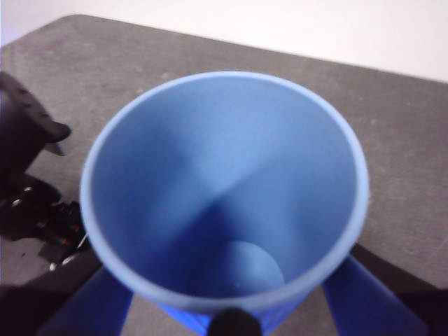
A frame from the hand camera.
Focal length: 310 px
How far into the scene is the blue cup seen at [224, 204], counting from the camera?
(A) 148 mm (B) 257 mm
A
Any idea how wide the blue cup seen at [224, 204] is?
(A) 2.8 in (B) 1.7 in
A
